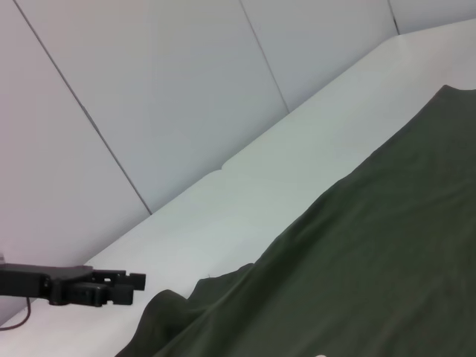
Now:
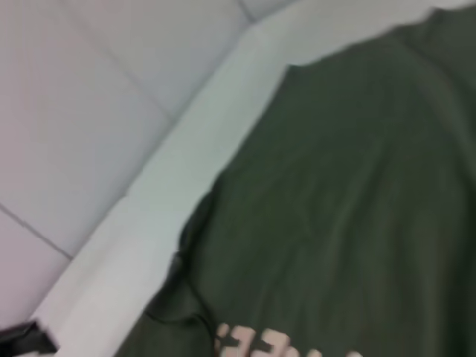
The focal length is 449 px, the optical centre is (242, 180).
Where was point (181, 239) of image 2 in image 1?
[282, 233]
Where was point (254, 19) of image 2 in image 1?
[399, 30]
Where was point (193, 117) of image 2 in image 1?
[309, 111]
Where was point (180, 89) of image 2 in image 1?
[303, 80]
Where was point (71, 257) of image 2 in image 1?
[150, 212]
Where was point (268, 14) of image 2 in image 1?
[419, 28]
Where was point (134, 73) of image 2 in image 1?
[265, 50]
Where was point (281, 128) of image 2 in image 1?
[426, 149]
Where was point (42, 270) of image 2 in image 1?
[119, 216]
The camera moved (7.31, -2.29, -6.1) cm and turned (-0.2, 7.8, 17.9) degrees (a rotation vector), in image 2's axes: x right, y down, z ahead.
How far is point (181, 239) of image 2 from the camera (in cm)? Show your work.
In image 1: (282, 233)
Lens distortion: small
With the camera's turn undone = (282, 233) rotated by (0.2, -7.8, -17.9) degrees = (236, 226)
Shift in x = 236 - 181 = 55 px
Pixels from centre = 236 - 242 = -6 px
Depth = (focal length * move right - pixels from centre * move ahead) / shift = (449 * 7.31 - (-6) * (-6.1)) / 55 = (3282.19 - 36.6) / 55 = 3245.59 / 55 = 59.0 cm
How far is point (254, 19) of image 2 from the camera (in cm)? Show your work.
In image 1: (399, 30)
Lens distortion: small
With the camera's turn undone = (399, 30) rotated by (0.2, -7.8, -17.9) degrees = (283, 2)
Shift in x = 283 - 254 = 29 px
Pixels from centre = 283 - 242 = 41 px
Depth = (focal length * move right - pixels from centre * move ahead) / shift = (449 * 7.31 - 41 * (-6.1)) / 29 = (3282.19 - (-250.1)) / 29 = 3532.29 / 29 = 121.8 cm
